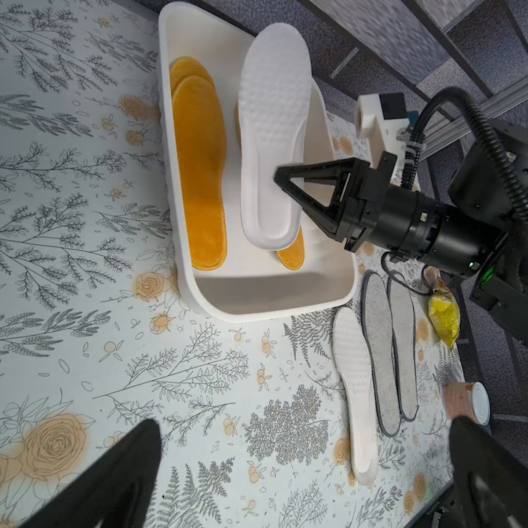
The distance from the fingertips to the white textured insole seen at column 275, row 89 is 30 centimetres.
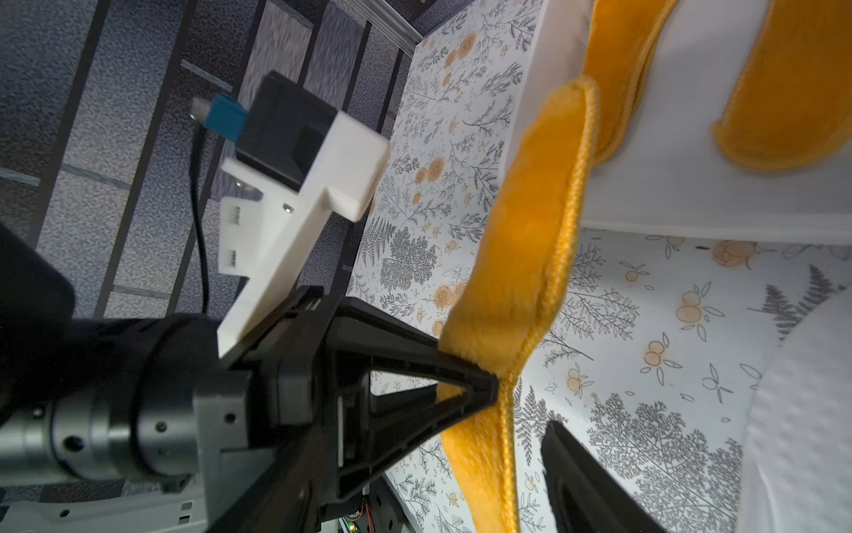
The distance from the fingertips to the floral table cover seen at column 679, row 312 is 20 centimetres.
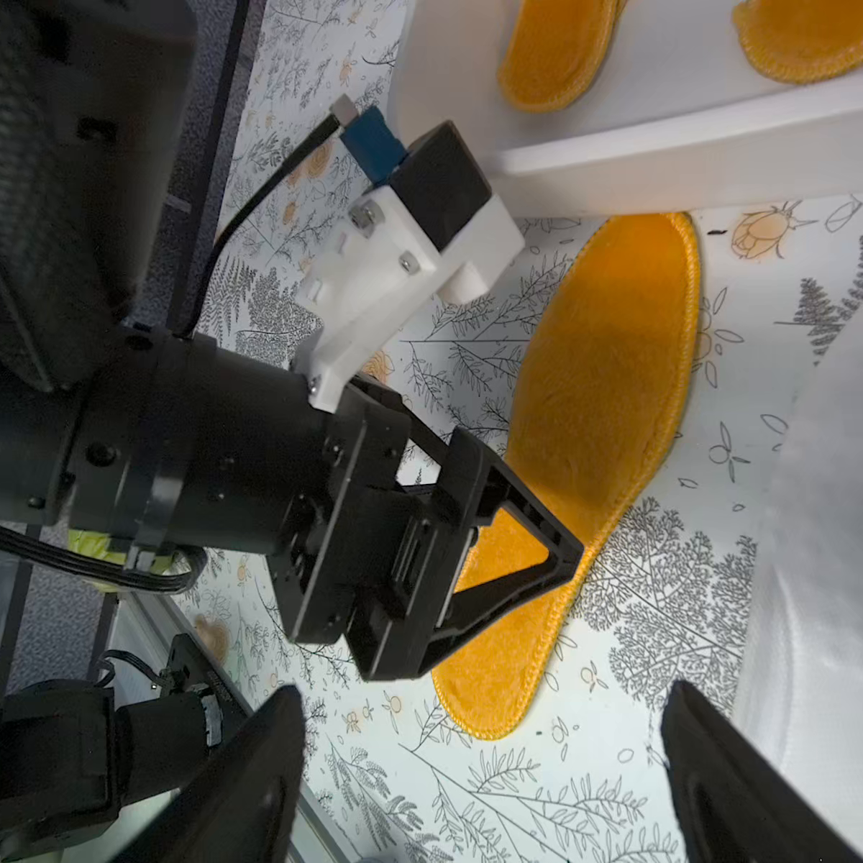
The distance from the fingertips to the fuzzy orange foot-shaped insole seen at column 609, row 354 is 15 centimetres.
